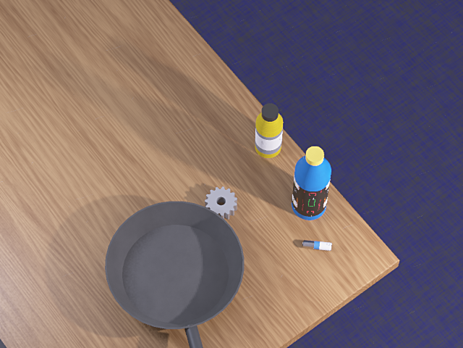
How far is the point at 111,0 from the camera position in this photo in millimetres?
2754

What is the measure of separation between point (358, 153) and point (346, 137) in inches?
2.13

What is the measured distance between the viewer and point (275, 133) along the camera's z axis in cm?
252.2

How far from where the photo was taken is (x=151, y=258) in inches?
98.53

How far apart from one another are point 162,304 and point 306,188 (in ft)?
1.048

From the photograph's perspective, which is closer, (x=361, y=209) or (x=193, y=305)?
(x=193, y=305)

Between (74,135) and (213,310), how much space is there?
0.436 metres

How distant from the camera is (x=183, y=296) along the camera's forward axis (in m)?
2.470

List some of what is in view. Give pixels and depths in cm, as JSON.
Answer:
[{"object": "battery", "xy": [317, 245], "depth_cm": 250.5}, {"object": "gear", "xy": [221, 198], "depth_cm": 254.3}]

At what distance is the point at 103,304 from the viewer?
2467mm

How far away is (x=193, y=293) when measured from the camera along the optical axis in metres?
2.472

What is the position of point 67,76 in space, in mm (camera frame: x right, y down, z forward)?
(-307, -182, 2676)

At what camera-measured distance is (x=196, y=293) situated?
2473 millimetres

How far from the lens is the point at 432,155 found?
3.650 meters

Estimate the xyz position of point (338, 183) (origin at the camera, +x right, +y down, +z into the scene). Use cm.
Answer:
(27.0, 2.3, 361.3)

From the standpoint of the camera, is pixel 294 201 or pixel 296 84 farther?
pixel 296 84

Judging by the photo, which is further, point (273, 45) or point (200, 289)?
point (273, 45)

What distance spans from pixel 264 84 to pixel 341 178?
1.104 ft
